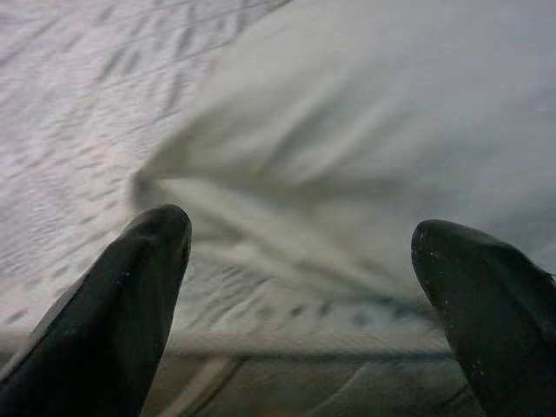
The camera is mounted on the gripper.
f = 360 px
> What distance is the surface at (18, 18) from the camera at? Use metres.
The depth is 0.571 m.
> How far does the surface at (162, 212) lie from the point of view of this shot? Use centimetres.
I'd say 9.7 cm.
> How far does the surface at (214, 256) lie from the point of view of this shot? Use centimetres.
Roughly 21.9 cm from the viewpoint.
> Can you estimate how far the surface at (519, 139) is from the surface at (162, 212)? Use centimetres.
Roughly 12.6 cm in a straight line.
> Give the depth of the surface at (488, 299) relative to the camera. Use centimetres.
About 7.1 cm.
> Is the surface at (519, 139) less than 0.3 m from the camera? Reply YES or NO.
YES
